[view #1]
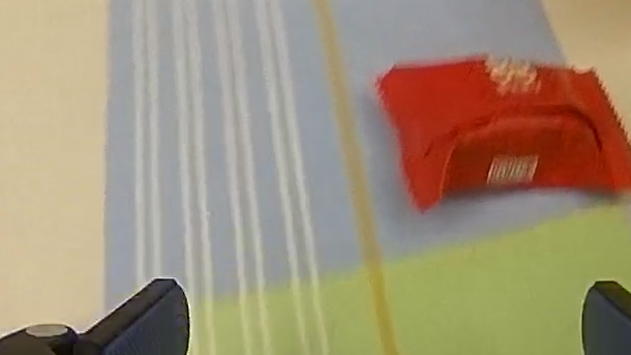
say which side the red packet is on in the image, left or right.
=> Right.
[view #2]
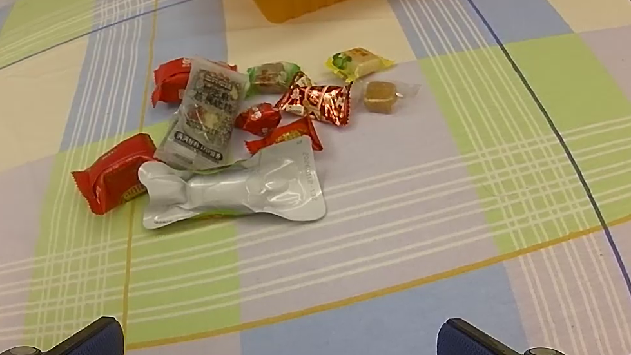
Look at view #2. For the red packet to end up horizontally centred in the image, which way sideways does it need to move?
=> Right.
